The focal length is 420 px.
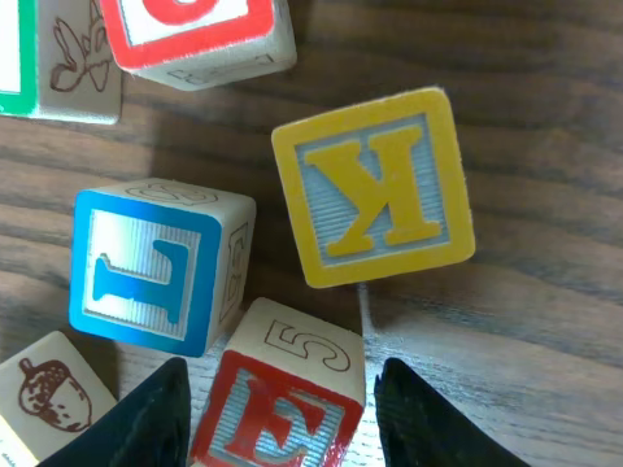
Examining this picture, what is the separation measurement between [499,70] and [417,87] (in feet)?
0.058

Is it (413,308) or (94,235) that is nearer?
(94,235)

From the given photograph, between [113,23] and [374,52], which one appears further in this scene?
[374,52]

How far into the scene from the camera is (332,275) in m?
0.077

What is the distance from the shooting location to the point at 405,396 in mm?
77

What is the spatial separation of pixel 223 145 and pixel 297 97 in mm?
22

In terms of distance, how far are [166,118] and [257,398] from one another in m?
0.070

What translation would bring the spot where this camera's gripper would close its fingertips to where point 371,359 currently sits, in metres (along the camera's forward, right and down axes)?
(0.017, 0.024, -0.001)

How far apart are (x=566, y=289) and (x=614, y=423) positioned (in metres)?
0.037

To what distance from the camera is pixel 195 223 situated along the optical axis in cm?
7.9

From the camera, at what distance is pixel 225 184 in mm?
106

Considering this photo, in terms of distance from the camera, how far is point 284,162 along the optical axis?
0.241 ft

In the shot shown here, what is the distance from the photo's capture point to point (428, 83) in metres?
0.098

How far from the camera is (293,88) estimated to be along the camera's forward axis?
0.329 feet

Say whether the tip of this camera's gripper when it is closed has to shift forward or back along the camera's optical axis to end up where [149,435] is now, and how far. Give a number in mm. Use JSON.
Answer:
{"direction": "back", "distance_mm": 27}

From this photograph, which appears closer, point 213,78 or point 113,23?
point 113,23

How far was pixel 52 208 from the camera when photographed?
11.1cm

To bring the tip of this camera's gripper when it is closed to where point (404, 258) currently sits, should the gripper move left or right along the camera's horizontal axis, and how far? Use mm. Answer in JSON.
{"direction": "right", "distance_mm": 24}

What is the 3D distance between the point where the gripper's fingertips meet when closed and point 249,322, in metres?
0.015

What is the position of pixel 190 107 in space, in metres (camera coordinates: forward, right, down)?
(0.103, -0.030, -0.032)

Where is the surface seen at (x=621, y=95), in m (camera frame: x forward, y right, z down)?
(0.095, 0.066, -0.030)

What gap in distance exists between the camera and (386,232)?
0.074m

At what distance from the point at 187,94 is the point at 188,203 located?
0.034 m

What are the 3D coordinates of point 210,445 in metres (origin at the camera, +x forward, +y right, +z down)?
(0.086, -0.021, 0.044)

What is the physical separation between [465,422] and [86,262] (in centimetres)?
7.4
